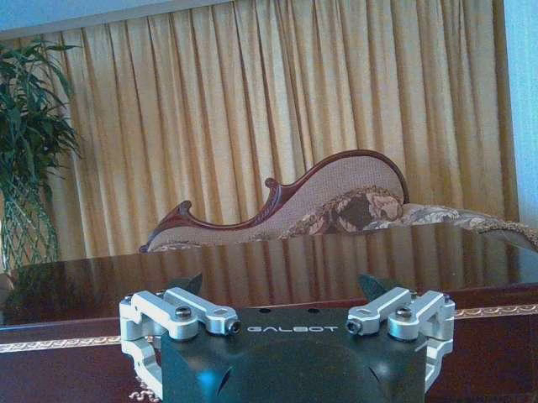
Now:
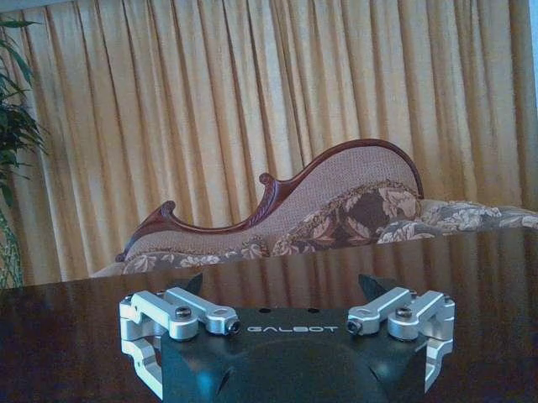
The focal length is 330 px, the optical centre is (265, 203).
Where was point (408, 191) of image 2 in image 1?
[392, 196]
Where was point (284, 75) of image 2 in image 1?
[290, 90]
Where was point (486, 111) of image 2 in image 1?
[473, 125]
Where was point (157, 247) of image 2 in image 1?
[176, 240]
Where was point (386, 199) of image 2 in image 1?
[372, 202]
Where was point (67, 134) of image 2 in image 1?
[97, 140]
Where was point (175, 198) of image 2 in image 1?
[190, 198]
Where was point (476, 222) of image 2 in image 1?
[438, 223]
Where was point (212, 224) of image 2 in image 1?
[223, 221]
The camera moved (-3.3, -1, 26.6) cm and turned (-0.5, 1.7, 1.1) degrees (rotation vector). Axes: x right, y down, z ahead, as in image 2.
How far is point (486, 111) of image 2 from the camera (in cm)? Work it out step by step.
Match in image 1: (473, 125)
Lens distortion: small
Corrected for the turn = (473, 125) rotated by (0.5, -1.7, -1.1) degrees = (458, 120)
Disparity in x = 458 - 486 = -28 px
Pixels from centre = 458 - 265 = 193 px
Depth = (focal length * move right - pixels from centre * move ahead) / disparity = (330 * (-3.3) - 193 * 26.6) / (-28) = (-1089 - 5133.8) / (-28) = -6222.8 / (-28) = 222.2 cm
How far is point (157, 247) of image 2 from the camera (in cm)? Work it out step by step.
Match in image 1: (176, 240)
Lens distortion: small
Corrected for the turn = (176, 240) rotated by (0.5, -1.7, -1.1) degrees = (166, 239)
Disparity in x = 166 - 157 = 9 px, too small to triangulate
Depth by eye ≈ 168.9 cm
